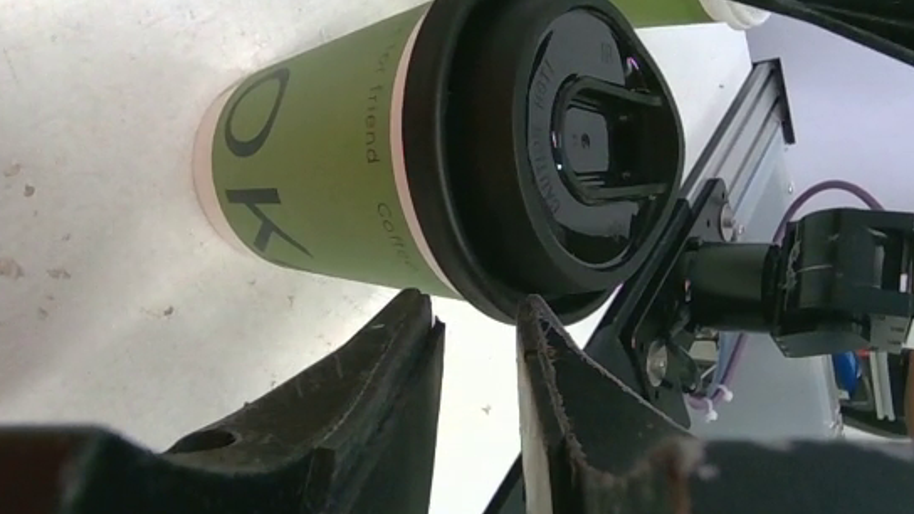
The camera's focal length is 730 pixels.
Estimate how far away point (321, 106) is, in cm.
17.5
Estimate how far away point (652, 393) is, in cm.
47.4
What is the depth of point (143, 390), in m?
0.207
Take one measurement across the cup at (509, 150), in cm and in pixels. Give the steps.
Physical size ≈ 12.1 cm
Edges: (275, 264), (661, 77)
Apparent size = √((661 − 275)² + (264 − 77)²) = 429 px
